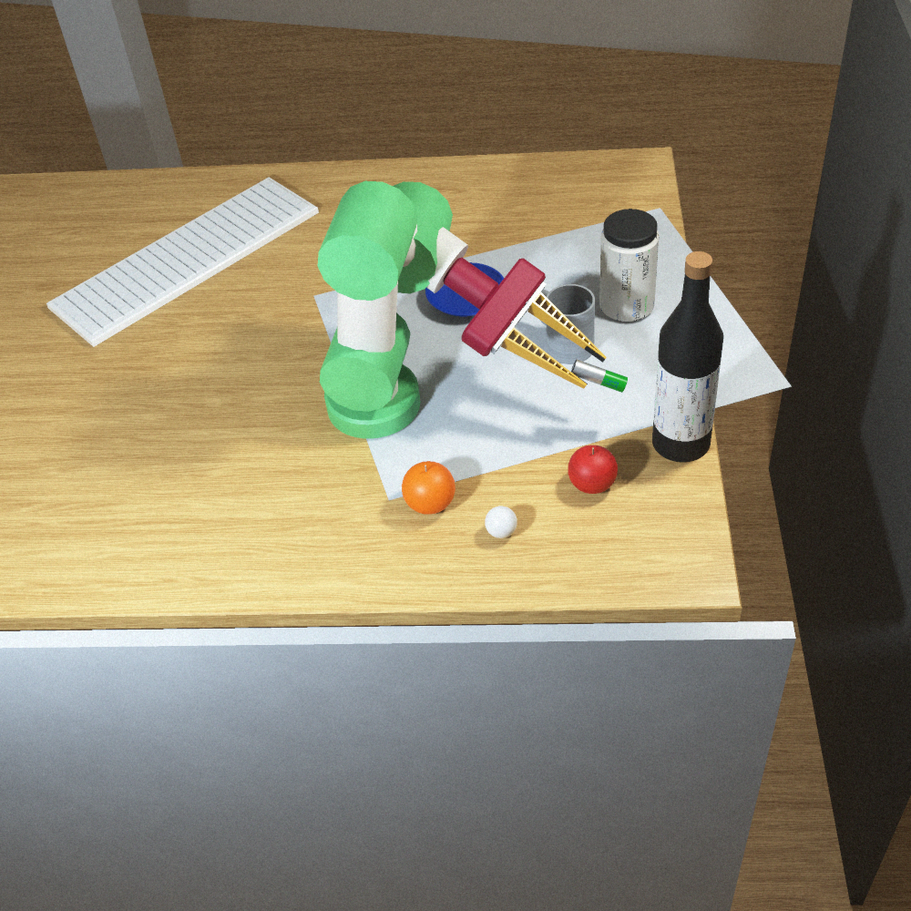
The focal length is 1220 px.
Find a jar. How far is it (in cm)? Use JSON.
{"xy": [629, 264], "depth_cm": 168.2}
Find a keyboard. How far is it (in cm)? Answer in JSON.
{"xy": [180, 261], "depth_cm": 191.3}
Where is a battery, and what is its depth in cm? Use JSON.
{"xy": [599, 375], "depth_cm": 154.6}
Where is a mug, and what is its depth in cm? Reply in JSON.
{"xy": [580, 316], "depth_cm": 165.3}
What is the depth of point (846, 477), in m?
1.970
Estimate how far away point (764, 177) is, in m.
3.370
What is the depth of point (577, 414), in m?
1.649
